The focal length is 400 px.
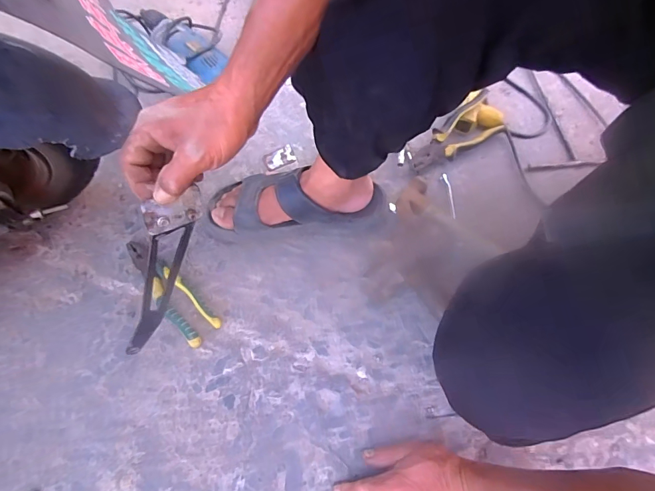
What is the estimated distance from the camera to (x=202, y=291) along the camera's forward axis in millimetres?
602

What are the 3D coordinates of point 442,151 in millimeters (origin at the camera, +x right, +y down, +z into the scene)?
(203, -165, 704)

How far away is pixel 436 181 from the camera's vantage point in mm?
696

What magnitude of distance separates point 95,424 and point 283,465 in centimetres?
25.1

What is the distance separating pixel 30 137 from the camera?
426 millimetres

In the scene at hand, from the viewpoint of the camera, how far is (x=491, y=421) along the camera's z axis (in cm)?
37.6

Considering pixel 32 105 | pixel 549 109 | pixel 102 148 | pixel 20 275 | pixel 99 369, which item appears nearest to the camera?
pixel 32 105

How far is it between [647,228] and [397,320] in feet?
1.08

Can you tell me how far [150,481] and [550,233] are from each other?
1.788 ft

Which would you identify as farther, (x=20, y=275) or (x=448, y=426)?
(x=20, y=275)

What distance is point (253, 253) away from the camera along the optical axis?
24.73 inches

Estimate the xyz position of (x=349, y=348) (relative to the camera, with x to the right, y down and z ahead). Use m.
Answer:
(0.031, 0.150, 0.582)

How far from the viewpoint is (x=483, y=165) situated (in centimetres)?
71.0

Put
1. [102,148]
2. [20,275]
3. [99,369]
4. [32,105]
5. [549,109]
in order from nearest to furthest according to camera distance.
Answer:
[32,105] < [102,148] < [99,369] < [20,275] < [549,109]

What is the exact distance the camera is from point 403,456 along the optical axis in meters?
0.49

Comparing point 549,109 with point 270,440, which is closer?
point 270,440

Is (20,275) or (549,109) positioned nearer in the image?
(20,275)

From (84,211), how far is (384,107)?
53.6cm

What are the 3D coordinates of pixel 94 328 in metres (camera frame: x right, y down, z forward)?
(-0.334, 0.120, 0.575)

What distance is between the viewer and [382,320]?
59.4 centimetres

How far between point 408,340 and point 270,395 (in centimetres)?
21.0

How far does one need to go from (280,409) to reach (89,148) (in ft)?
1.35

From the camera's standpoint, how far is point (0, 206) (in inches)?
19.33
